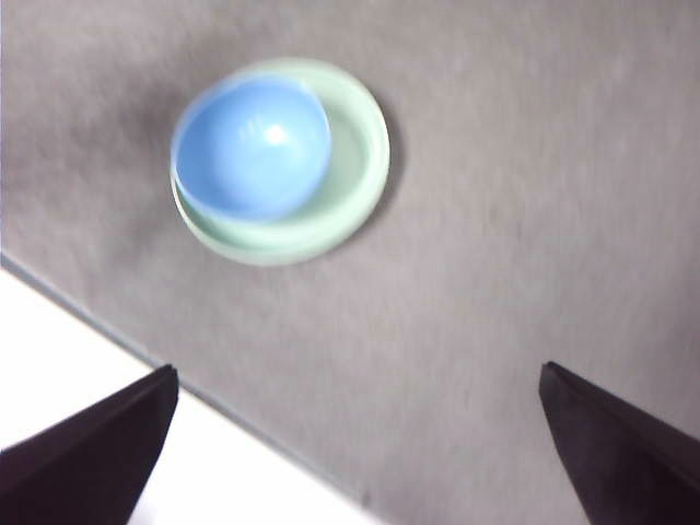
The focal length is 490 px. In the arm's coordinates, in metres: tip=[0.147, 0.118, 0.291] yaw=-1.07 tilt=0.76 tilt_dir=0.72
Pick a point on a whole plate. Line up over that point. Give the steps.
Whole plate: pixel (343, 202)
Spot straight below the gripper: (428, 427)
Error right in the picture ≈ -0.065 m
Error up in the picture ≈ 0.189 m
Picture right, in the arm's axes = (cos(yaw), sin(yaw)) = (cos(-1.07), sin(-1.07)) = (0.480, -0.877)
Picture up, in the arm's axes = (-sin(yaw), cos(yaw)) = (0.877, 0.480)
Move = error right * picture right + error up * picture up = -0.065 * (0.480, -0.877) + 0.189 * (0.877, 0.480) = (0.135, 0.148) m
Target = tip + move = (0.147, 0.118) + (0.135, 0.148) = (0.282, 0.266) m
Length of the move = sqrt(0.135^2 + 0.148^2) = 0.200 m
Lined up already (within 0.02 m)? 0.200 >= 0.02, so no
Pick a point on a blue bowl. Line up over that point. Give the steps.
Blue bowl: pixel (252, 142)
Spot straight below the gripper: (428, 427)
Error right in the picture ≈ -0.150 m
Error up in the picture ≈ 0.249 m
Picture right, in the arm's axes = (cos(yaw), sin(yaw)) = (cos(-1.07), sin(-1.07)) = (0.480, -0.877)
Picture up, in the arm's axes = (-sin(yaw), cos(yaw)) = (0.877, 0.480)
Move = error right * picture right + error up * picture up = -0.150 * (0.480, -0.877) + 0.249 * (0.877, 0.480) = (0.146, 0.251) m
Target = tip + move = (0.147, 0.118) + (0.146, 0.251) = (0.293, 0.369) m
Length of the move = sqrt(0.146^2 + 0.251^2) = 0.290 m
Lined up already (within 0.02 m)? 0.290 >= 0.02, so no
